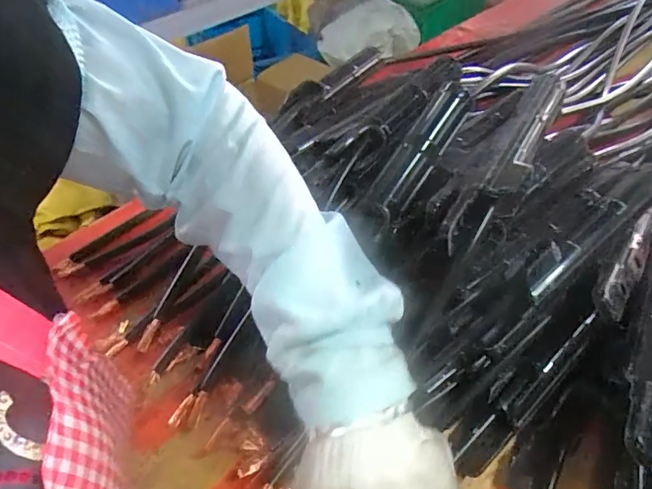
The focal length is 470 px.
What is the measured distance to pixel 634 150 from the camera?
1.389 feet

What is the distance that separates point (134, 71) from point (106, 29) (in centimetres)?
2.3

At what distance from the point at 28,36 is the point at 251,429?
25.0cm

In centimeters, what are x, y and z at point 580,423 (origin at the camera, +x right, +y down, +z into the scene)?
(16.7, 11.7, 28.1)

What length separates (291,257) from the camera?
24.7 centimetres

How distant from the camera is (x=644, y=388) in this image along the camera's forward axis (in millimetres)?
238

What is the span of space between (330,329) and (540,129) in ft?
0.701

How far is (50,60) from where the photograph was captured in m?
0.229

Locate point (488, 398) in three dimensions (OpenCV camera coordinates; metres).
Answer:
(0.109, 0.103, 0.295)

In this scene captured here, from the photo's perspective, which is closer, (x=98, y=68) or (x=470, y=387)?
(x=98, y=68)

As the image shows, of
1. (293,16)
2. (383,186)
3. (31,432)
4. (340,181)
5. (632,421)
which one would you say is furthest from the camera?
(293,16)

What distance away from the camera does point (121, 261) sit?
466 mm

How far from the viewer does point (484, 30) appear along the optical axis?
675mm

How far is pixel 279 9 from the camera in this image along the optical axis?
2.113 metres

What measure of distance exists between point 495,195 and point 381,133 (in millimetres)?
130

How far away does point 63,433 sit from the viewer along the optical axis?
209 millimetres

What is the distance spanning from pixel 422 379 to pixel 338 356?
0.089m

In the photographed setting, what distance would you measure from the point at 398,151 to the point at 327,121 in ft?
0.393

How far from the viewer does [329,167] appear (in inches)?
14.88

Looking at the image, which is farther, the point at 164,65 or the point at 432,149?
the point at 432,149

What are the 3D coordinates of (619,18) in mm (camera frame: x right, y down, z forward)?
(411, -316, 629)

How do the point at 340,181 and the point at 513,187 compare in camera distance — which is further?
the point at 340,181

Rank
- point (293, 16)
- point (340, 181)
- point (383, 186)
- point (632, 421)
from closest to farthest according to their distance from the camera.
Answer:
point (632, 421) → point (383, 186) → point (340, 181) → point (293, 16)
